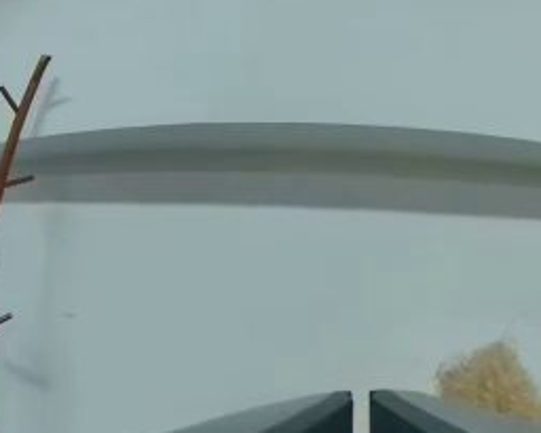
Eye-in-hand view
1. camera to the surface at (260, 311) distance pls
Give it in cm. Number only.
76.1
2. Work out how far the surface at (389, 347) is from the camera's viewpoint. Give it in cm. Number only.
67.5
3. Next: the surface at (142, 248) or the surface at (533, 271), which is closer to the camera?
surface at (533, 271)
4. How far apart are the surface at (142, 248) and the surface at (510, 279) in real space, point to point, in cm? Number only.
97.2
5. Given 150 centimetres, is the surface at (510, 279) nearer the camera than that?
yes
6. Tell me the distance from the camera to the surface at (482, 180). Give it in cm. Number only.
71.9
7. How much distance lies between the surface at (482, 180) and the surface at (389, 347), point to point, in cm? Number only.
50.3
